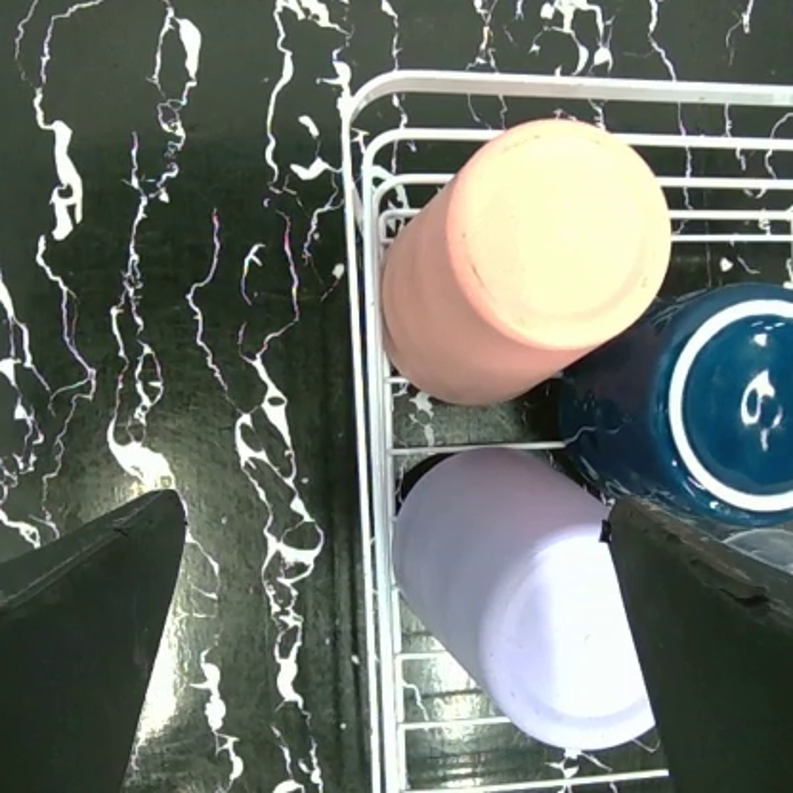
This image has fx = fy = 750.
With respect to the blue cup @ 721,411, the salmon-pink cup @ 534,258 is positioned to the left in the frame.
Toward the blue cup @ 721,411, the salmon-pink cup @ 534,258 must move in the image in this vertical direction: down.
